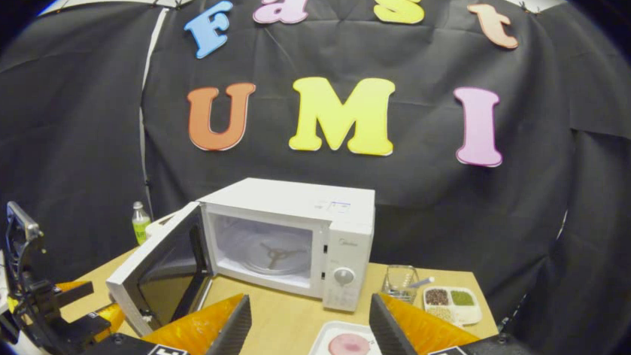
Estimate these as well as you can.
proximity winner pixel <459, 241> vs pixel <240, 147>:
Pixel <459, 241>.
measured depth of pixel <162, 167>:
102.4 centimeters.
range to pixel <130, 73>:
78.8 centimeters.
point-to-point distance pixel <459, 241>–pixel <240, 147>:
94.6 centimeters.
